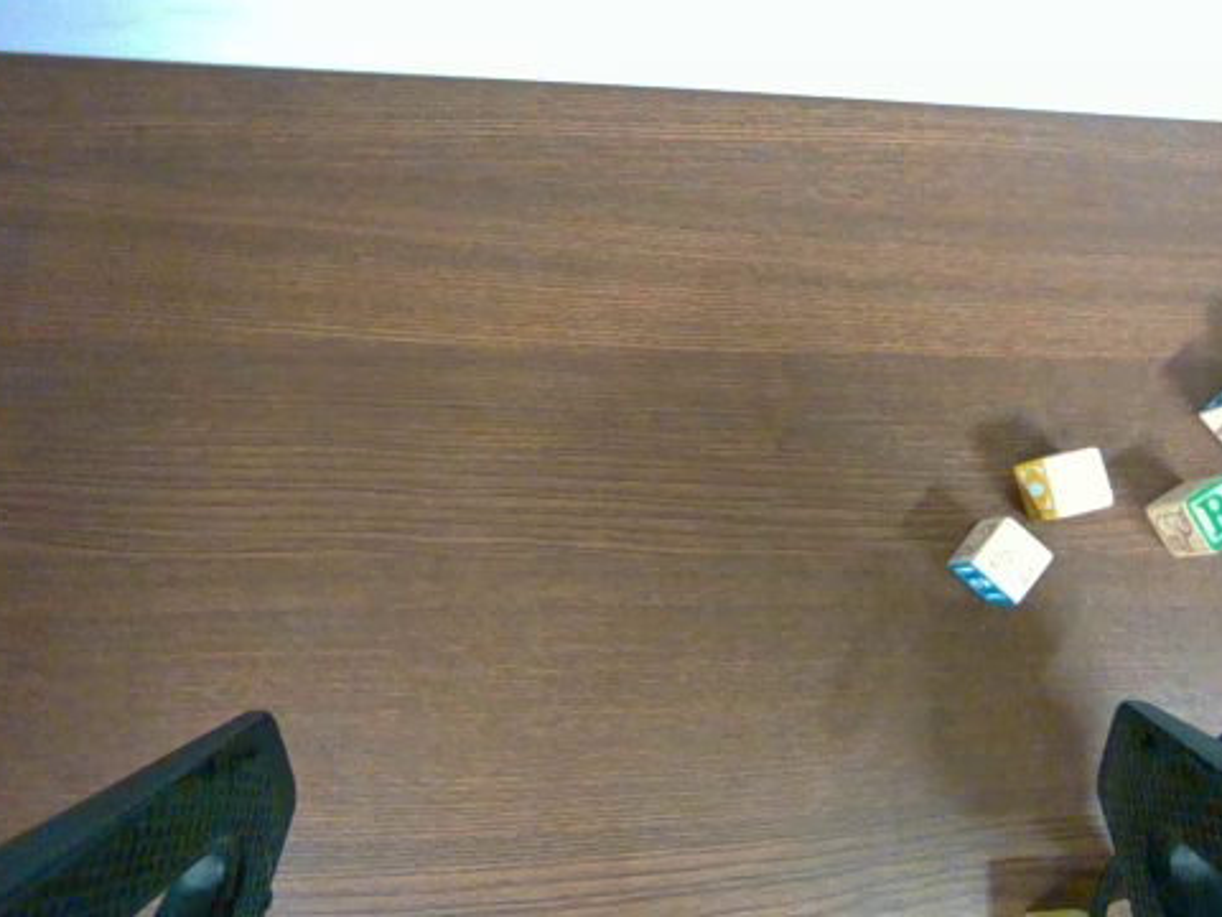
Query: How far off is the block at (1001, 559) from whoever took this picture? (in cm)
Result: 39 centimetres.
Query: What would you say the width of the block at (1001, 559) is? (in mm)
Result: That'd be about 36 millimetres.
